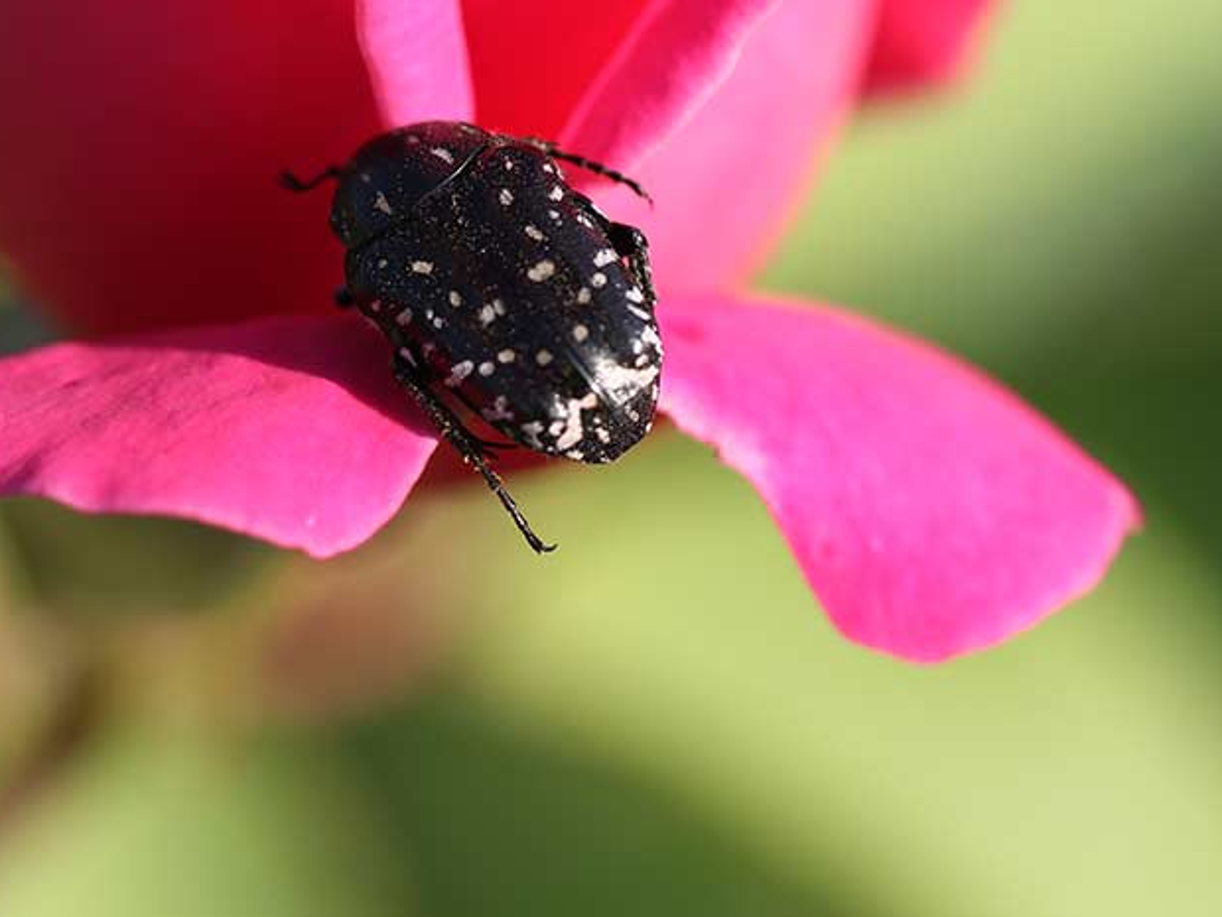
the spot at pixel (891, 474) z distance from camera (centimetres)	10.3
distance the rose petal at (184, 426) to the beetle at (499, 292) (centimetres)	1.4
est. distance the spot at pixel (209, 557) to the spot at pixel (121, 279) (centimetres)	1.8
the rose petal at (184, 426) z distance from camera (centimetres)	9.5
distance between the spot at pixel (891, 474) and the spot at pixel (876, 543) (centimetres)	0.3
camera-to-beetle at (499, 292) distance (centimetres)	10.6
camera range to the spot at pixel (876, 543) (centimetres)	10.0
